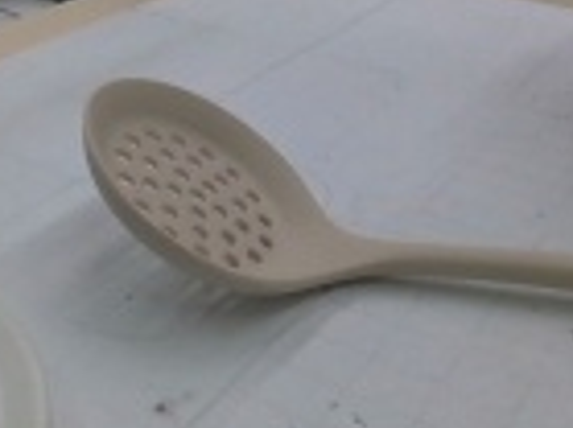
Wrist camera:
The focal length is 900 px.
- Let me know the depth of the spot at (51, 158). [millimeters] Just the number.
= 399
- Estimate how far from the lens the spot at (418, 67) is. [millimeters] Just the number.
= 527
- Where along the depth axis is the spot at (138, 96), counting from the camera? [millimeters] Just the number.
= 332
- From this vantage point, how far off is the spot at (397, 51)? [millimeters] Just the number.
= 548
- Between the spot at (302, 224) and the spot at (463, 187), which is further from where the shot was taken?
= spot at (463, 187)
